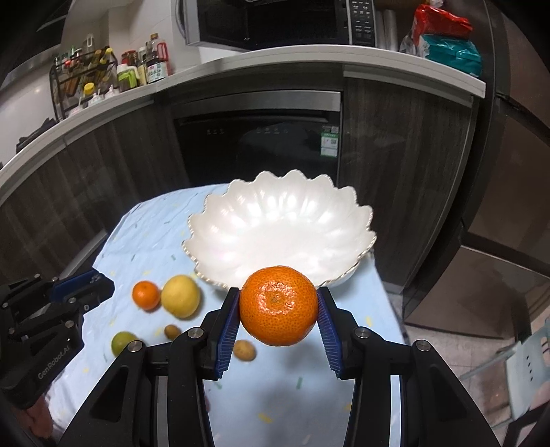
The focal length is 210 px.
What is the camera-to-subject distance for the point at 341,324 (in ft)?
0.26

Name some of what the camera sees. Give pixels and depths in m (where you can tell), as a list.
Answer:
- microwave (275,20)
- green fruit (122,342)
- yellow citrus (180,296): 0.243 m

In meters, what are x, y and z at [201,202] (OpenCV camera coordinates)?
(-0.182, -0.082, 0.479)

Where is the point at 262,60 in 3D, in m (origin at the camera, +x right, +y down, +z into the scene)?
(-0.037, -0.417, 0.374)

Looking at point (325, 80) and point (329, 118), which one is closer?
point (325, 80)

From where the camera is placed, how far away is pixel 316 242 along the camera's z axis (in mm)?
349

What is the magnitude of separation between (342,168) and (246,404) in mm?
543

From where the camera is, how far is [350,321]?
82 mm

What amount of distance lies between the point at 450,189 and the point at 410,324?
1.690 feet

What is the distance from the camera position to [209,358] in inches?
2.47

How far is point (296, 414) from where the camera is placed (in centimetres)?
16.5

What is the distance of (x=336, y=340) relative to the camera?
0.231 ft

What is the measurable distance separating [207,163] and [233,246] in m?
0.49

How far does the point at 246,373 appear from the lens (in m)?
0.21

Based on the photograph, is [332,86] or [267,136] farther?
[267,136]

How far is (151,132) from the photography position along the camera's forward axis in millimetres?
600

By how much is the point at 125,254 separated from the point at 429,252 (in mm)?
834

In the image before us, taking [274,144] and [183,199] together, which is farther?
[274,144]
